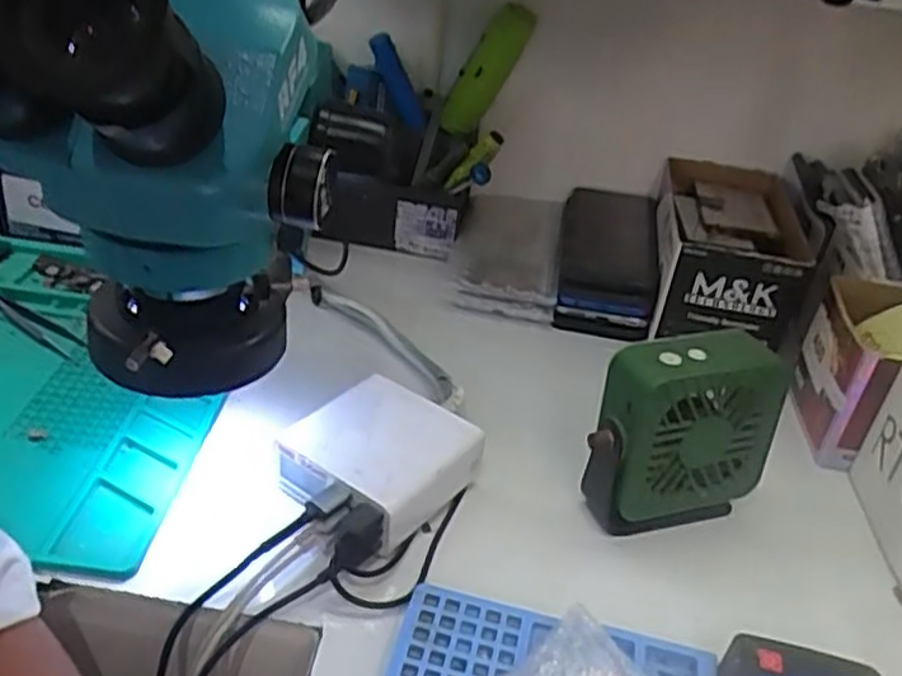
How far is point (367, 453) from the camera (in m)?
0.46
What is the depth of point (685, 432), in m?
0.45
